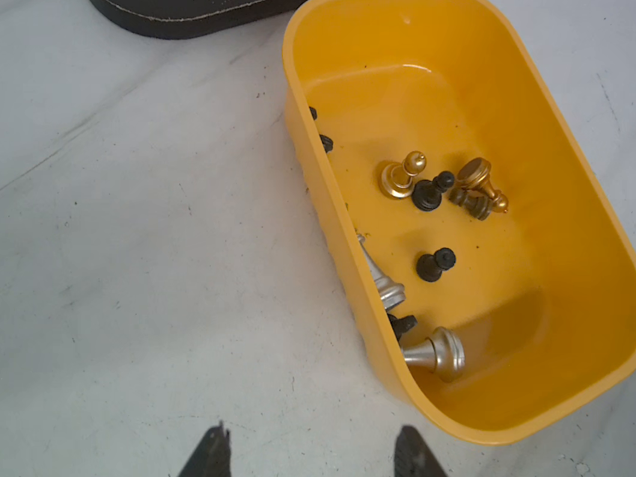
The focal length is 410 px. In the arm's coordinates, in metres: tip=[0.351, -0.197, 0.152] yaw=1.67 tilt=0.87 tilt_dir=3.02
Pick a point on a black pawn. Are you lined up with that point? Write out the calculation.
Black pawn: at (429, 192)
Where the gripper would land if lowered straight down: (237, 408)
Error right in the picture ≈ 0.118 m
Error up in the picture ≈ 0.122 m
Picture right, in the arm's axes = (cos(yaw), sin(yaw)) = (cos(1.67), sin(1.67)) = (-0.099, 0.995)
Picture up, in the arm's axes = (-sin(yaw), cos(yaw)) = (-0.995, -0.099)
Move = error right * picture right + error up * picture up = 0.118 * (-0.099, 0.995) + 0.122 * (-0.995, -0.099) = (-0.133, 0.105) m
Goal = tip + move = (0.351, -0.197) + (-0.133, 0.105) = (0.218, -0.092) m
Length of the move = sqrt((-0.133)^2 + 0.105^2) = 0.169 m
Lined up (within 0.02 m)? 0.169 >= 0.02, so no
